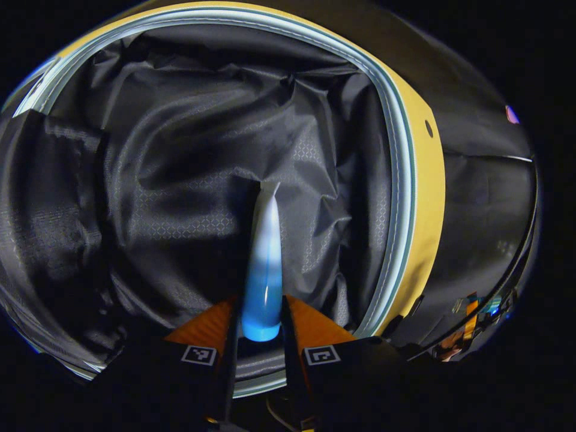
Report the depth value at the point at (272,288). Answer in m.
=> 0.097 m
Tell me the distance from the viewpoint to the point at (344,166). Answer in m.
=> 0.154 m
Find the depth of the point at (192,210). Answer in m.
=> 0.113 m
